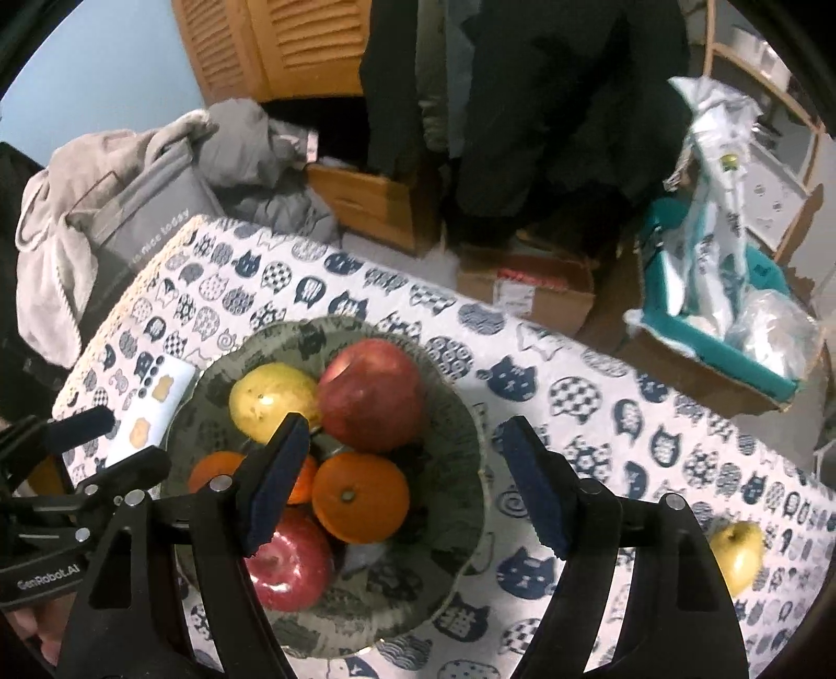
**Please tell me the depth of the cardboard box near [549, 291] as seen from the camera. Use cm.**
54.2 centimeters

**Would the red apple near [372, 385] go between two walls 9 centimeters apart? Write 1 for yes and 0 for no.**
1

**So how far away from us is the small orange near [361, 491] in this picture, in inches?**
6.7 inches

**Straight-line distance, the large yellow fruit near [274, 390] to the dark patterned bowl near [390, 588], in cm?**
16.2 centimeters

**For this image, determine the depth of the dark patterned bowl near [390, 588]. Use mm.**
175 millimeters

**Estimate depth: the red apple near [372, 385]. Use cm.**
18.1 centimeters

